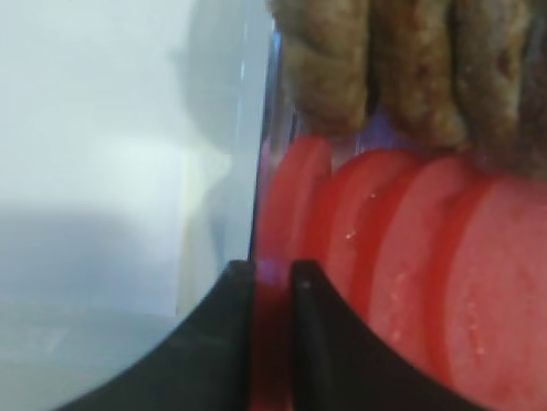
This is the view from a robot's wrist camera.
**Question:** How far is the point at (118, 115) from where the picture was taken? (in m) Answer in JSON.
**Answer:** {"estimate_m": 0.176}

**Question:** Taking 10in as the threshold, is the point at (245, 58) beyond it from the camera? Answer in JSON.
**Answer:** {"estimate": false}

